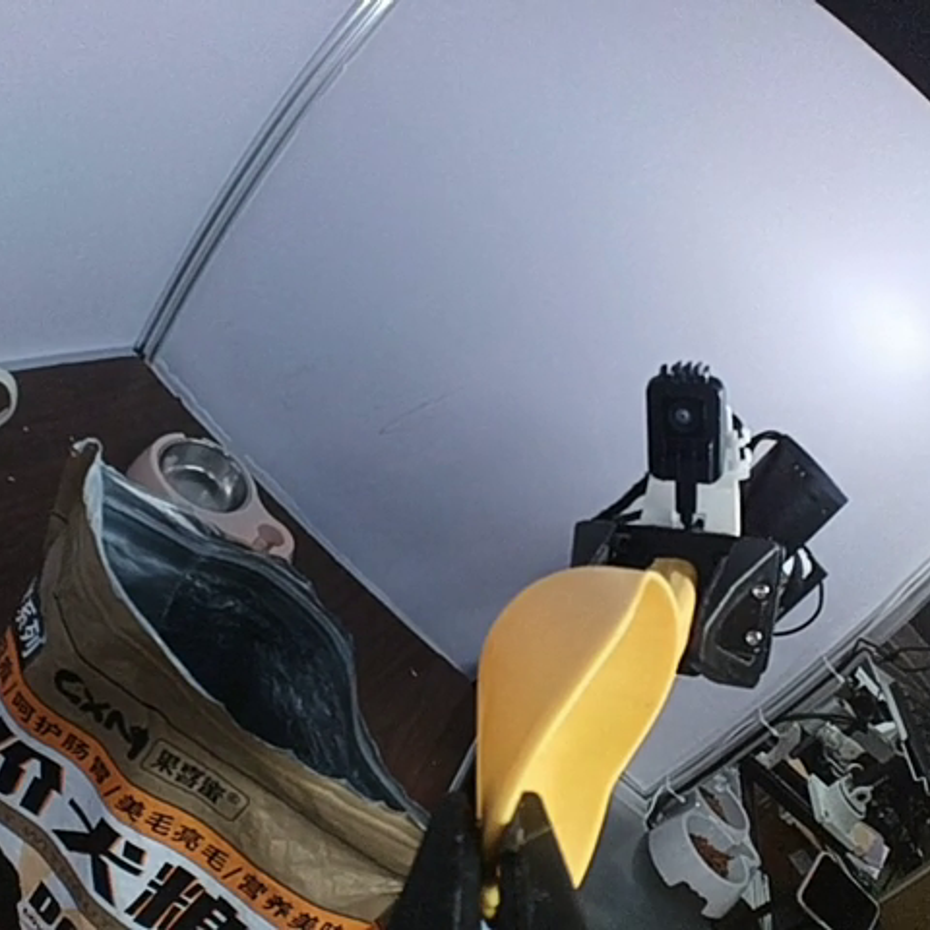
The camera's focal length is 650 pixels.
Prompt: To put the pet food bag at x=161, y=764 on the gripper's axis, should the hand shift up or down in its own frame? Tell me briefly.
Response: The gripper should go down.

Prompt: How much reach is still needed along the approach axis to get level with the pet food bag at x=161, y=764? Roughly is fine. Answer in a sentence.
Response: Only counting the approach direction, the pet food bag is forward of the fingertip plane by 0.07 m.

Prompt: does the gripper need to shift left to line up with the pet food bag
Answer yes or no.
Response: yes

